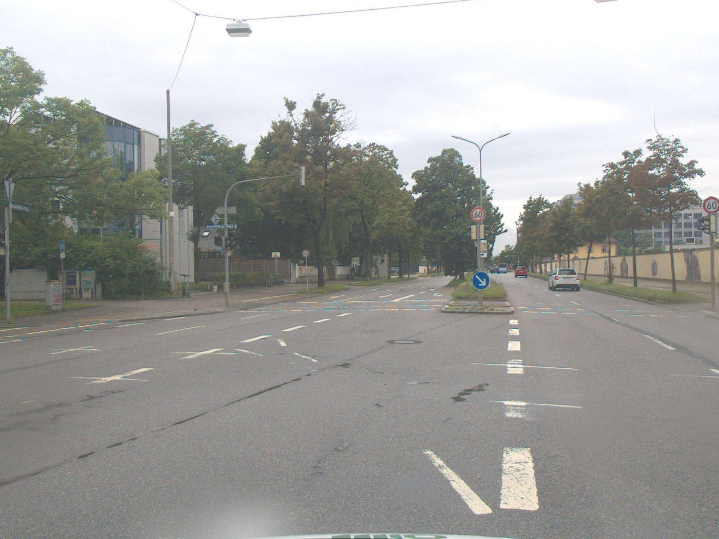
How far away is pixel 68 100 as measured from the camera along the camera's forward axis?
28.1m

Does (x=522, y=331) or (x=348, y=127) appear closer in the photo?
(x=522, y=331)

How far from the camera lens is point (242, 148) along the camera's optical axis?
5800 cm

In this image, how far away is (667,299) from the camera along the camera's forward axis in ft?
99.6

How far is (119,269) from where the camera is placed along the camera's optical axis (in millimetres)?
39816

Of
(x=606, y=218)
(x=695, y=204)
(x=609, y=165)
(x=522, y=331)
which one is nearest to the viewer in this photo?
(x=522, y=331)

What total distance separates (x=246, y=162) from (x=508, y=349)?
4804 cm

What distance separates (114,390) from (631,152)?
35.6 m

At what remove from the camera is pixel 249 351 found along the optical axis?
554 inches

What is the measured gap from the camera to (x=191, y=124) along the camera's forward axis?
51.5 m

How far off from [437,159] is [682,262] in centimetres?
2079

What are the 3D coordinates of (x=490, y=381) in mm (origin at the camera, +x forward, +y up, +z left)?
(9821, -1441, -1762)

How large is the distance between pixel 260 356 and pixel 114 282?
94.7ft

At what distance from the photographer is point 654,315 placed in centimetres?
2335

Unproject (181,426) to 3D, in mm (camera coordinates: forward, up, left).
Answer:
(7092, -1463, 1739)

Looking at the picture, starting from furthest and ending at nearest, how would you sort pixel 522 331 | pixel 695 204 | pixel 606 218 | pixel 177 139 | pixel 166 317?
1. pixel 177 139
2. pixel 606 218
3. pixel 695 204
4. pixel 166 317
5. pixel 522 331

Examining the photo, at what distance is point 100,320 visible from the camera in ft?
86.2

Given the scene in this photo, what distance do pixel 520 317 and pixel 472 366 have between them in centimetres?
1120

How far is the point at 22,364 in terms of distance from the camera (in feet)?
43.3

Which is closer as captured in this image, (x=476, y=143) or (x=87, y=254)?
(x=87, y=254)

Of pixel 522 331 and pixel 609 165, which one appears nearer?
pixel 522 331

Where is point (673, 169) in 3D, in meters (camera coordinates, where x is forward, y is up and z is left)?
(30.74, 4.04, -13.24)

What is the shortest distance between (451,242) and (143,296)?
27439mm
